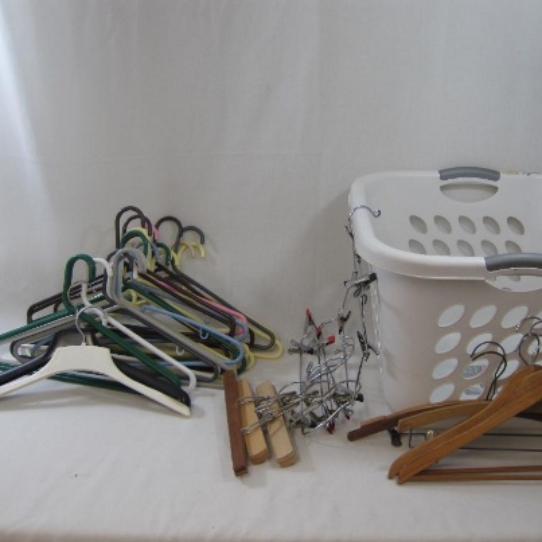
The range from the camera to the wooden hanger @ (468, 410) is 119 cm.
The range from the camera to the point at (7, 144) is 141 cm.
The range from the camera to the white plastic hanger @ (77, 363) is 126 cm.
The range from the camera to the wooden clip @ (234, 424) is 124 cm.
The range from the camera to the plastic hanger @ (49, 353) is 131 cm.
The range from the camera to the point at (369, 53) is 135 cm.
